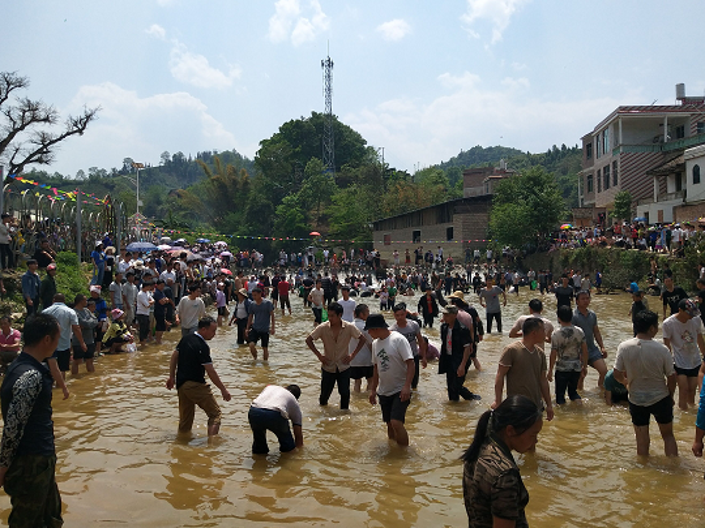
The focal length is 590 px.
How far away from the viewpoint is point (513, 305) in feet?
86.4

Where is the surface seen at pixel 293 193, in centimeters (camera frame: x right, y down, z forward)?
(-752, -892, 7412)

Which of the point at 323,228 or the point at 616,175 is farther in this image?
the point at 323,228

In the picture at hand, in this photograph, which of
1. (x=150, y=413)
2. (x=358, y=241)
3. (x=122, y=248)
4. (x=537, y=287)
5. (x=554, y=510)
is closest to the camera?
(x=554, y=510)

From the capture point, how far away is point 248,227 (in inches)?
2787

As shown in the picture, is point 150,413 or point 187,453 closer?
point 187,453

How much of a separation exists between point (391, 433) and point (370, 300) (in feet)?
79.0

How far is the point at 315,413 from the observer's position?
859 cm

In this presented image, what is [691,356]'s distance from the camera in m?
8.10

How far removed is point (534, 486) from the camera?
19.2 feet

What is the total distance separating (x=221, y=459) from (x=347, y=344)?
2433 mm

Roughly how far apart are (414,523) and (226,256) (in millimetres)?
32083

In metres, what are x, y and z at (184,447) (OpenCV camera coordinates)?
(-1.98, 2.17, 6.98)

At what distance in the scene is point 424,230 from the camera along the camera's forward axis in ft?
160

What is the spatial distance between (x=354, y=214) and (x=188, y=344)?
52.3 m

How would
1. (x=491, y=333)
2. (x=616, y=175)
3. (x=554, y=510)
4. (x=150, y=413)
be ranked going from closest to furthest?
(x=554, y=510) → (x=150, y=413) → (x=491, y=333) → (x=616, y=175)

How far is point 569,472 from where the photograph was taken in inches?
246

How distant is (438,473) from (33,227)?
16325mm

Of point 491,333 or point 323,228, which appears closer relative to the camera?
point 491,333

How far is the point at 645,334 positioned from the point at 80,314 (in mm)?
9563

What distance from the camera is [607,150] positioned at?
44195 millimetres

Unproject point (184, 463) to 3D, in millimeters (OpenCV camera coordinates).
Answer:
(-1827, 2172, 6440)

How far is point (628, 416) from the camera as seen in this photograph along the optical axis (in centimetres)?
822
